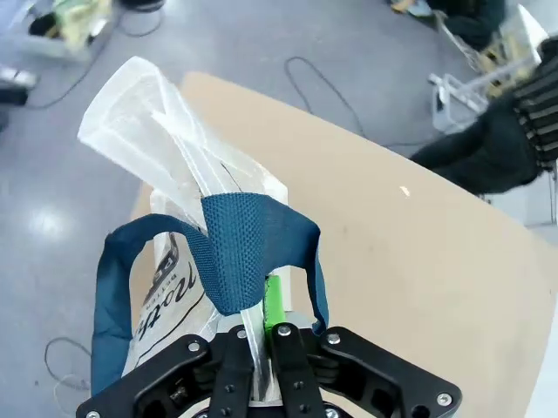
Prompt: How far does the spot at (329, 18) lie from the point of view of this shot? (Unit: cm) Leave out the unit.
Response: 168.9

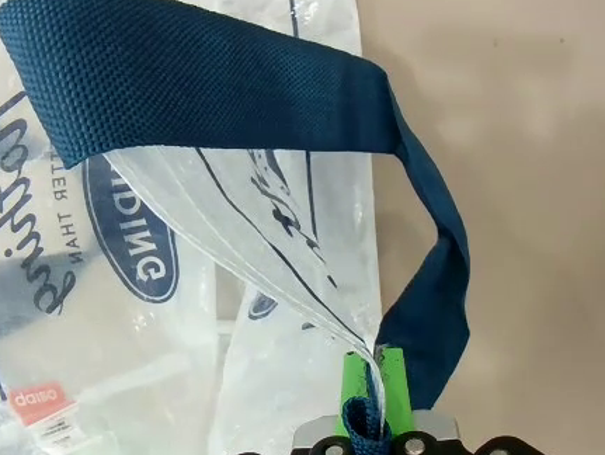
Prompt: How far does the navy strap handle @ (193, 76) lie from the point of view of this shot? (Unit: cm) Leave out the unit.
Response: 11.5

